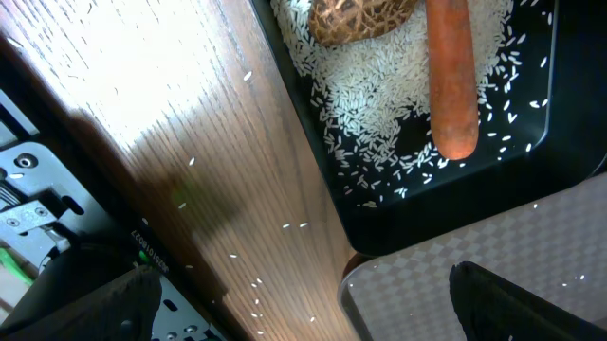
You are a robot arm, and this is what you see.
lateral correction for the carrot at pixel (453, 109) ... Right
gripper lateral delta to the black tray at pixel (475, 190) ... Right by 14 cm
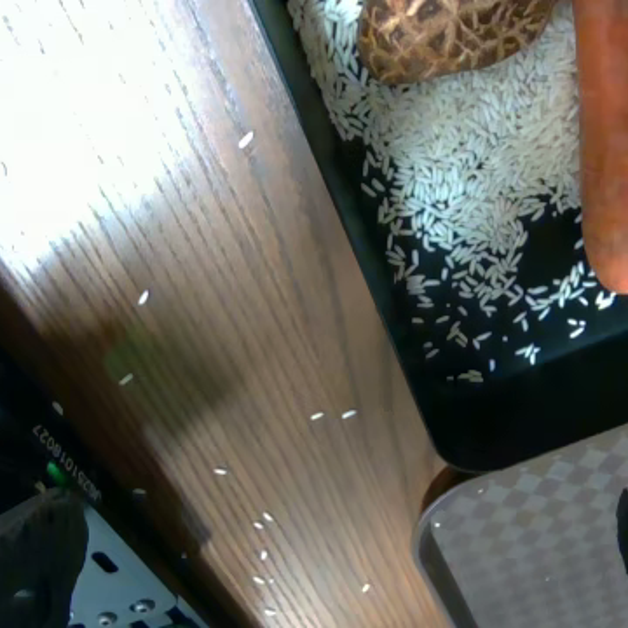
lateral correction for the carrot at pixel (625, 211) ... Right
